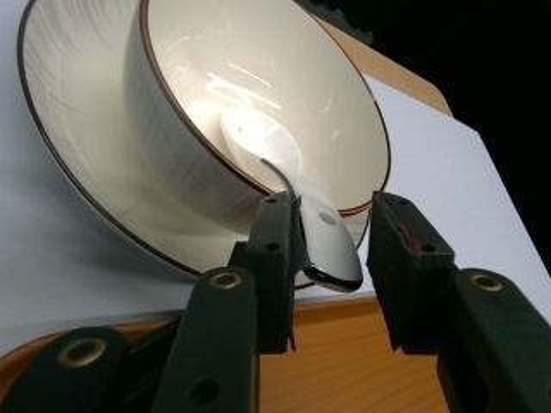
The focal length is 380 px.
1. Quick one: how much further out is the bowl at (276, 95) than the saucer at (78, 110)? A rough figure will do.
36 mm
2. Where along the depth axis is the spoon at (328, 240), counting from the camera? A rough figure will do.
91 mm
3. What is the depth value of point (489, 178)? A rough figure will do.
486 mm
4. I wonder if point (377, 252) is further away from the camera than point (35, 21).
no
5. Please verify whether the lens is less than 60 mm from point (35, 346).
no
